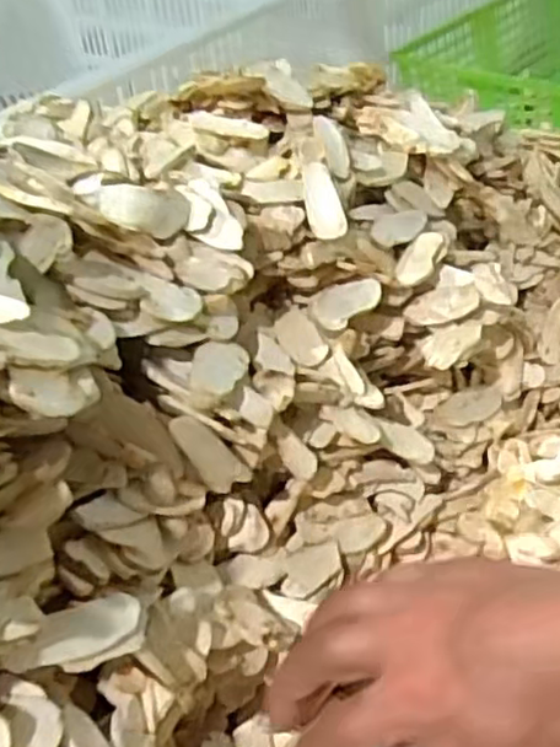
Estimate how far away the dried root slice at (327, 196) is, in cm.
42.9
